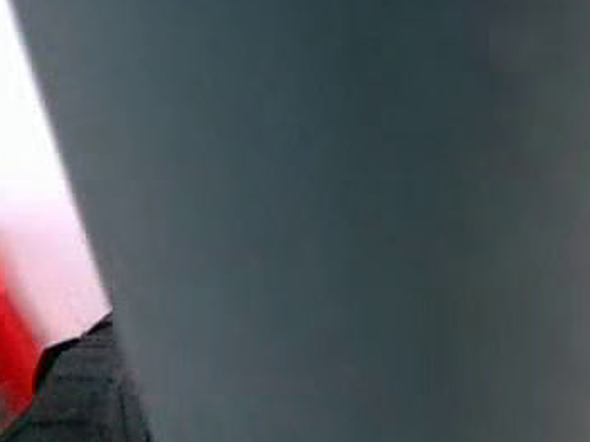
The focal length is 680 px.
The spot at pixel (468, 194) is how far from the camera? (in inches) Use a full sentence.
The z-distance from the camera to the spot at pixel (468, 194) is 1.6 inches.
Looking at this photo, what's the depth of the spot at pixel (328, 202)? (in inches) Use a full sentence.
Looking through the camera, the spot at pixel (328, 202) is about 1.6 inches away.
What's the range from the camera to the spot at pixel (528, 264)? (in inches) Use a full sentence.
Seen from the camera, the spot at pixel (528, 264) lies at a depth of 1.7 inches.
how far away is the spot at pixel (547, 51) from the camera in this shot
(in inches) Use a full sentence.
Seen from the camera, the spot at pixel (547, 51) lies at a depth of 1.5 inches.
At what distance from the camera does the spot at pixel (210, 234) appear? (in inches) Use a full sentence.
From the viewpoint of this photo, the spot at pixel (210, 234) is 1.8 inches away.
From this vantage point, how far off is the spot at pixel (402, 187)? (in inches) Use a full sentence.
Relative to the camera, the spot at pixel (402, 187) sits at a depth of 1.6 inches.
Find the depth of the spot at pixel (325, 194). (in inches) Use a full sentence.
From the lens, the spot at pixel (325, 194) is about 1.6 inches away.
